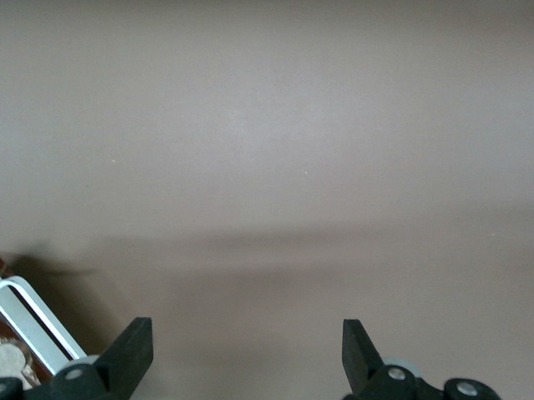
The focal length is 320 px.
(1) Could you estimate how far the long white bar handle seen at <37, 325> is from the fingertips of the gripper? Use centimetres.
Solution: I estimate 40.4 centimetres.
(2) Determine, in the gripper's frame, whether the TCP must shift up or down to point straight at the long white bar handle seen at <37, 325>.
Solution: It's down in the gripper's frame.
